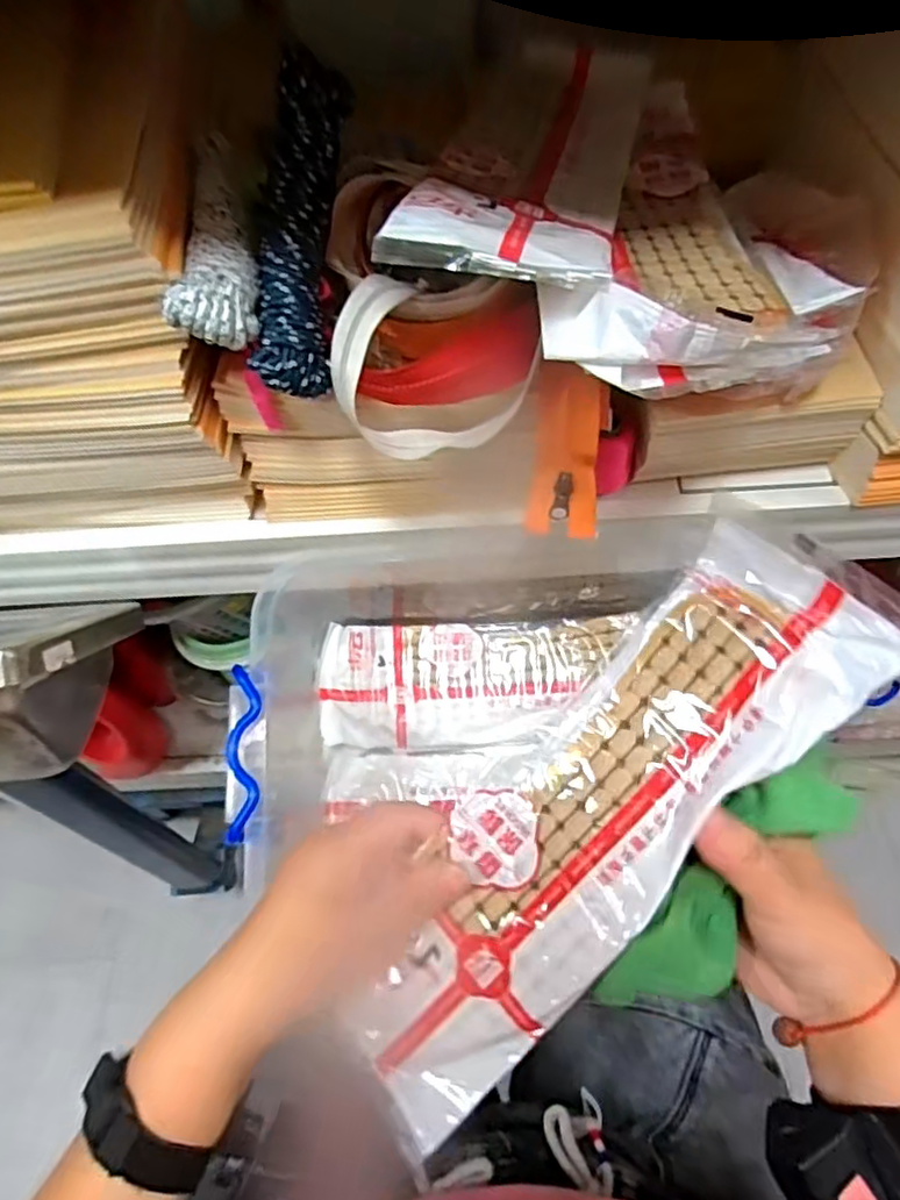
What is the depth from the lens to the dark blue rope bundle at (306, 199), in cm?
34.9
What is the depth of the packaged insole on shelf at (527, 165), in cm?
37.0
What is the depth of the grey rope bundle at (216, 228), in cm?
36.1
